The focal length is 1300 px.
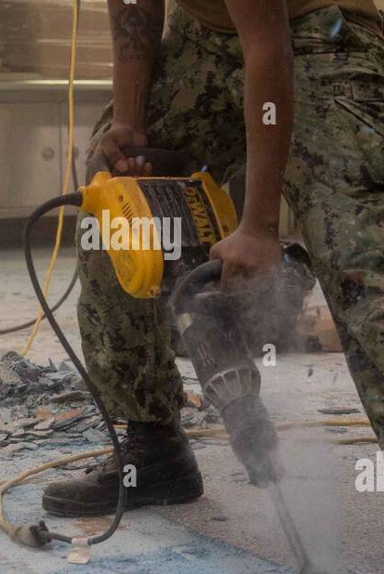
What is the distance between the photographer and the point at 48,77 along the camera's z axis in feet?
26.3

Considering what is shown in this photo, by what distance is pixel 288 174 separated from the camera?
2169mm

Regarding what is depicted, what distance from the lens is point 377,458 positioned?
2815mm

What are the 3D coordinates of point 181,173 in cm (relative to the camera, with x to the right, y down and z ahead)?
(-2, -21, 237)

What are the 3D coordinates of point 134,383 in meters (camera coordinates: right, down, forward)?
(-0.11, 0.18, 2.46)

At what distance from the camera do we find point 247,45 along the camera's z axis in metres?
1.97

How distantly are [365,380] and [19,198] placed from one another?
20.0 ft

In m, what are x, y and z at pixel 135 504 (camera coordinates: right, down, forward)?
(-0.11, 0.42, 2.52)

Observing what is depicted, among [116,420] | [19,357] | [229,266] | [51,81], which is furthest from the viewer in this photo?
[51,81]

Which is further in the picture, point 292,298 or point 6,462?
point 6,462

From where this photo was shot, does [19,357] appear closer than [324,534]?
No

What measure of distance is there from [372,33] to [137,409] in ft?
2.70

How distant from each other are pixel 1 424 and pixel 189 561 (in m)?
1.11

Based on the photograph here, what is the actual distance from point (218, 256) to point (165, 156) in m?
0.40

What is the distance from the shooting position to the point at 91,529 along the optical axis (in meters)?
2.37

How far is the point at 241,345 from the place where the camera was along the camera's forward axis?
201 centimetres

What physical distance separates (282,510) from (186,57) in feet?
2.84

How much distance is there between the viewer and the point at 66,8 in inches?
313

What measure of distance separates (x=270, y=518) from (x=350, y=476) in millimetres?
382

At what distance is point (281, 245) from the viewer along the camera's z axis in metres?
2.09

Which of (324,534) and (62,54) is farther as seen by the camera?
(62,54)

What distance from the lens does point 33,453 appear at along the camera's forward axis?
9.82 feet

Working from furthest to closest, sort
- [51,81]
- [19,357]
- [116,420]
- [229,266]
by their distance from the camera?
[51,81] → [19,357] → [116,420] → [229,266]
